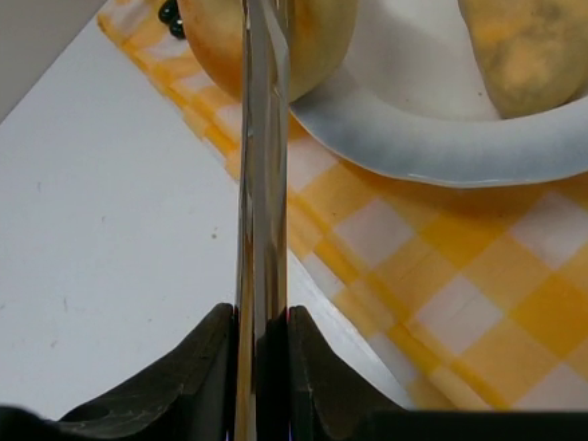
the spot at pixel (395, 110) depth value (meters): 0.23
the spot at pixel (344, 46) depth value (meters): 0.21
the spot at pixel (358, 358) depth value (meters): 0.23
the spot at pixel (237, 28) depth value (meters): 0.21
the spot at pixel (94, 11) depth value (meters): 0.40
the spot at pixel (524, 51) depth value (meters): 0.21
